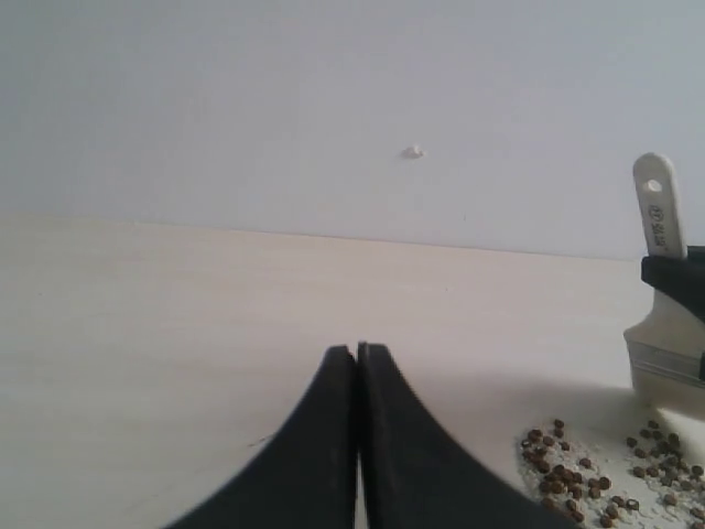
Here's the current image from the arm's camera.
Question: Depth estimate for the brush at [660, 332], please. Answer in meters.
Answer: 0.390

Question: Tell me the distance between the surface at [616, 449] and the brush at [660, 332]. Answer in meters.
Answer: 0.105

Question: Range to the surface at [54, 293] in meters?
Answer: 0.533

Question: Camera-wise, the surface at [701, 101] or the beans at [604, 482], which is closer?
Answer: beans at [604, 482]

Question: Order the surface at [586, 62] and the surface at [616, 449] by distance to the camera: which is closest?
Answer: surface at [616, 449]

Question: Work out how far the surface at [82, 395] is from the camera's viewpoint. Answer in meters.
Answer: 0.413

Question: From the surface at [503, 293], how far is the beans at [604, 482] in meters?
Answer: 0.278

